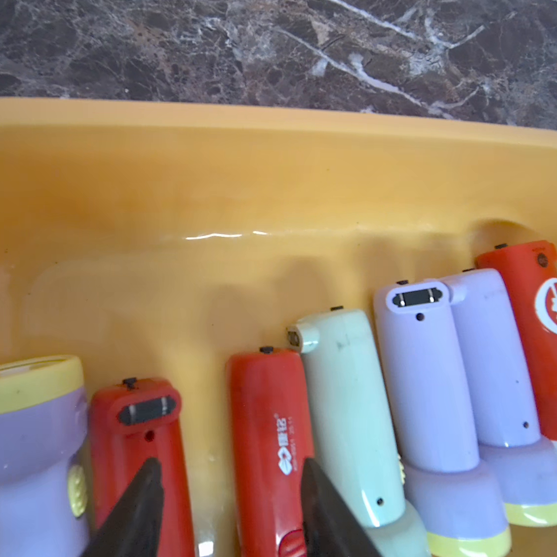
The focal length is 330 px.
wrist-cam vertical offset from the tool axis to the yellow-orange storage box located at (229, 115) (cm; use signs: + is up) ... 8.5
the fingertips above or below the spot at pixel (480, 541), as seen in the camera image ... above
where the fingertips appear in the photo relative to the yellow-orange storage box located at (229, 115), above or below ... below
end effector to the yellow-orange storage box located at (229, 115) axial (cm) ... 5.6
